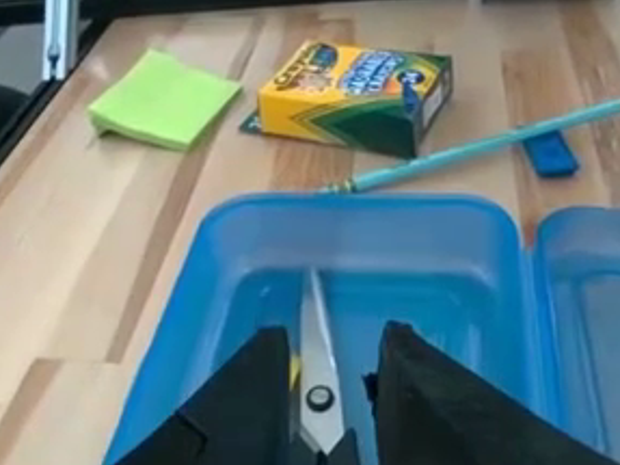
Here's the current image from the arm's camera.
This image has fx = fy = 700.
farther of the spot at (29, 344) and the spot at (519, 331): The spot at (29, 344).
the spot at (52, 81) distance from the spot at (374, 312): 35.0 cm.
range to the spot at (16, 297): 35.1 cm.
